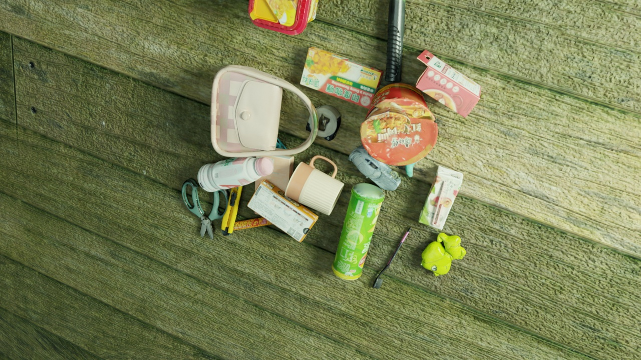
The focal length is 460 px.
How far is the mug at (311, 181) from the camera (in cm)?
100.4
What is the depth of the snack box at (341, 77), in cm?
92.3
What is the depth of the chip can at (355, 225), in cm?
101.3
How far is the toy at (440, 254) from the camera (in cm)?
99.0
